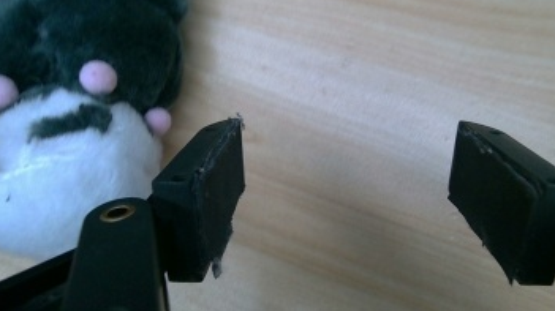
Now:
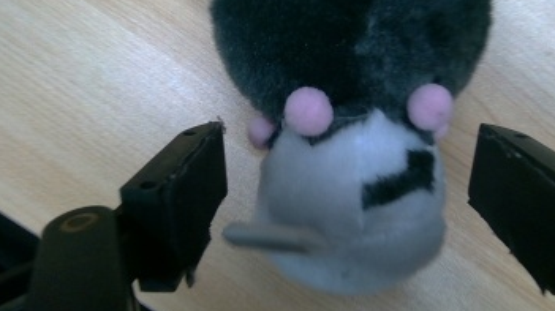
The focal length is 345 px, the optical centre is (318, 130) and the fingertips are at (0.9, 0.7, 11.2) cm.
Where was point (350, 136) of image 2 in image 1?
[29, 102]
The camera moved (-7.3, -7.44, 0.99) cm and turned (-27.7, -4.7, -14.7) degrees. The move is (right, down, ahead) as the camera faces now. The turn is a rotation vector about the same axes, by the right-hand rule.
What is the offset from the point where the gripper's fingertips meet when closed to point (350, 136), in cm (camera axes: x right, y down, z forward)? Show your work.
Match in image 1: (29, 102)
Lens distortion: small
With the camera's turn undone = (29, 102) rotated by (27.7, 4.7, 14.7) degrees = (56, -166)
Parallax in y = -166 - 136 = -302 px
Pixels from centre = -166 - 130 = -296 px
Depth = (focal length · move down - pixels from centre · move ahead) / parallax = (345 · (-7.44) - (-296) · 0.99) / (-302) = (-2566.8 - (-293.04)) / (-302) = -2273.76 / (-302) = 7.5 cm
Right of the camera = (x - centre x) · depth / focal length = (350 - 318) · 7.5 / 345 = 0.7 cm
Down from the camera = (y - centre y) · depth / focal length = (136 - 130) · 7.5 / 345 = 0.1 cm
Offset = (right, down, depth) - fingertips = (0.7, 0.1, 7.5) - (0.9, 0.7, 11.2) = (-0.2, -0.6, -3.7) cm
Between the fingers? maybe
